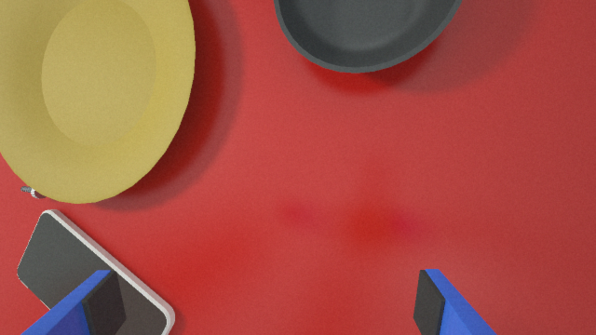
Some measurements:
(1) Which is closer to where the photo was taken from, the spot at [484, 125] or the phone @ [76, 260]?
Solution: spot at [484, 125]
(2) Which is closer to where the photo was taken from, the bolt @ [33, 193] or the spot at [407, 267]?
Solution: spot at [407, 267]
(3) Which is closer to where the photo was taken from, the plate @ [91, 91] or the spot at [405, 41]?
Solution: spot at [405, 41]
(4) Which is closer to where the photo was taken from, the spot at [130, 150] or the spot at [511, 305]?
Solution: spot at [511, 305]
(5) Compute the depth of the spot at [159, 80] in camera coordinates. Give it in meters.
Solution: 0.205
